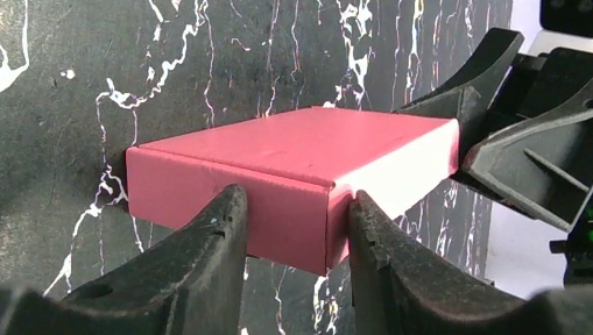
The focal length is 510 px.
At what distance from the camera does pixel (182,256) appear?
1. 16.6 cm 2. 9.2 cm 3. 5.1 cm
2
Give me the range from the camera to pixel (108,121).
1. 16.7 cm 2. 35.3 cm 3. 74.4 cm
1
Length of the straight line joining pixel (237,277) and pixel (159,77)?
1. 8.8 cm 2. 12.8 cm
1
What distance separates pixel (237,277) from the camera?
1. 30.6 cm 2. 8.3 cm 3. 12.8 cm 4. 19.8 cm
3
